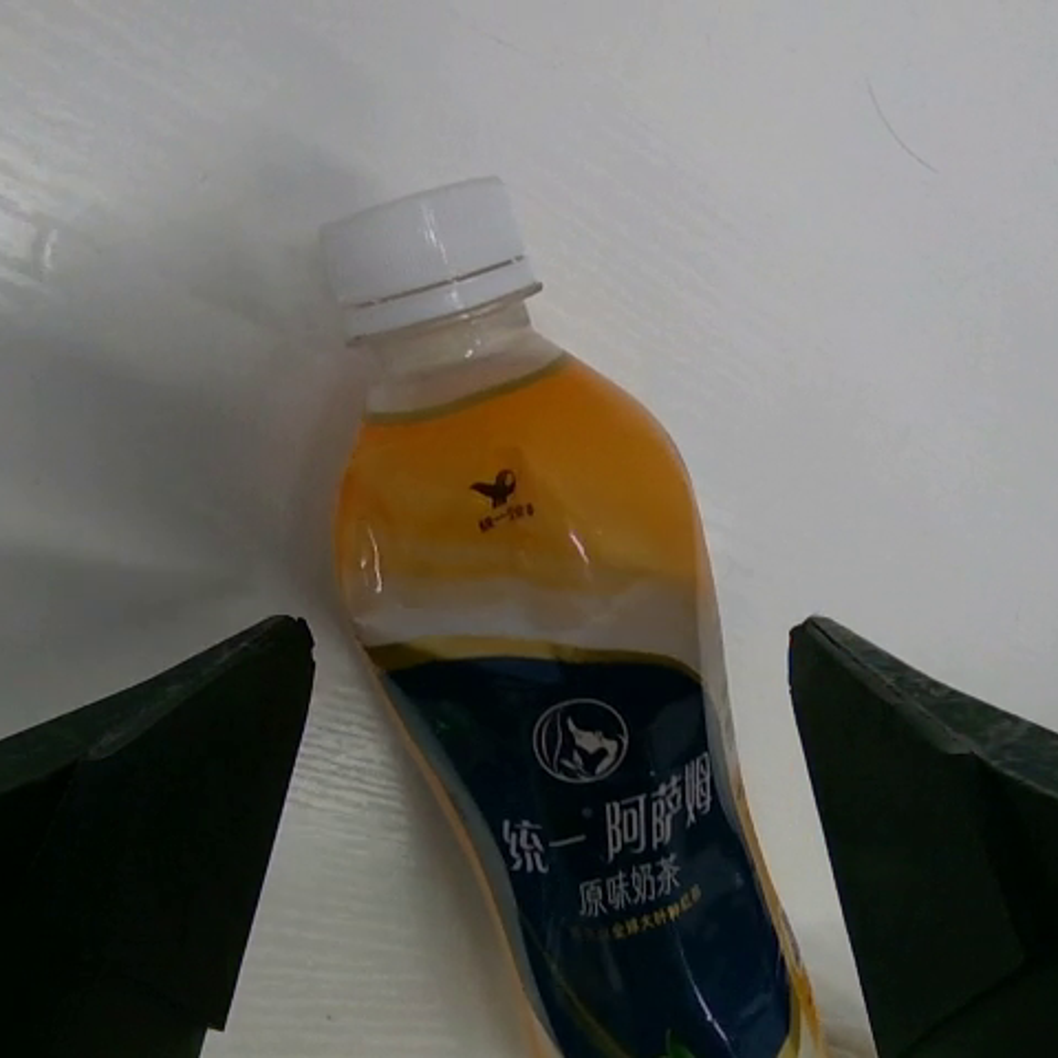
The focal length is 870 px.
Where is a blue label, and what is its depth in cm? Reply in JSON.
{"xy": [580, 770], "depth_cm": 13.3}
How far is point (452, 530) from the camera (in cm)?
12.3
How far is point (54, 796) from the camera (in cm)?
8.0
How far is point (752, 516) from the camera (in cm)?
21.6
